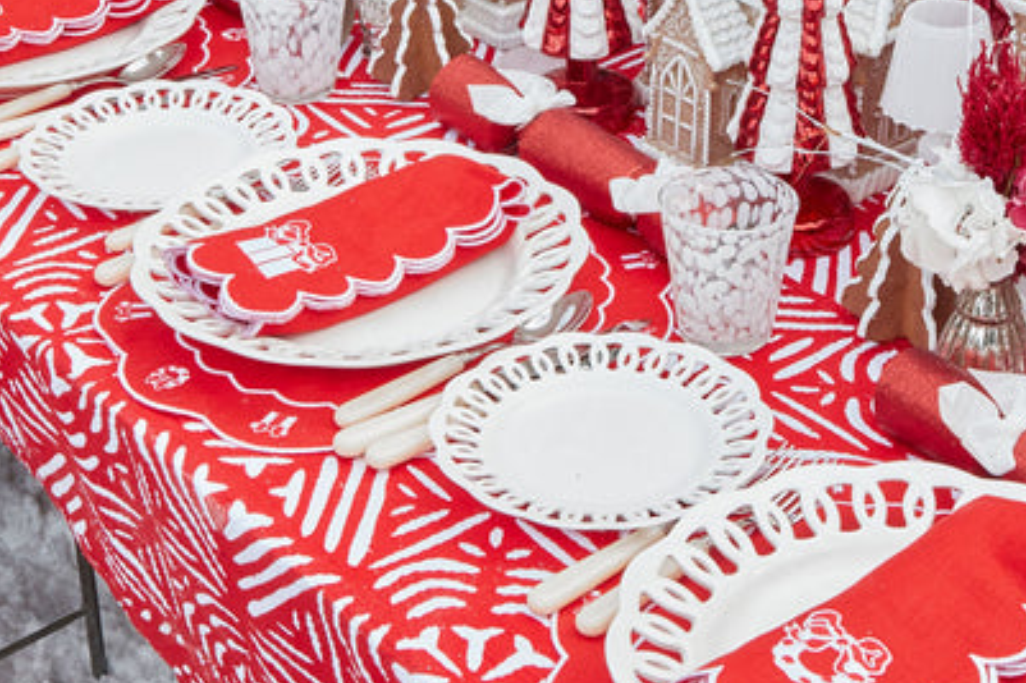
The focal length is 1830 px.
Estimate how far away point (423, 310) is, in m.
1.327
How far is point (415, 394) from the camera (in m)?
1.203
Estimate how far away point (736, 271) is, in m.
1.217
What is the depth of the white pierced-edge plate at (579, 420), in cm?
115.8
